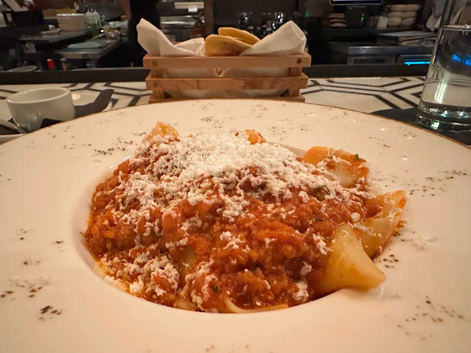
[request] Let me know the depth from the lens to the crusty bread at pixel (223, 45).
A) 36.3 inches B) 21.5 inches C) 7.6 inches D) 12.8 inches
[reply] B) 21.5 inches
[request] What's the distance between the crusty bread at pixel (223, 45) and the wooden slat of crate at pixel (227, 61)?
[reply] 0.8 inches
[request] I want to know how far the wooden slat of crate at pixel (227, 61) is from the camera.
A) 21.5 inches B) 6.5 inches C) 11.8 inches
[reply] A) 21.5 inches
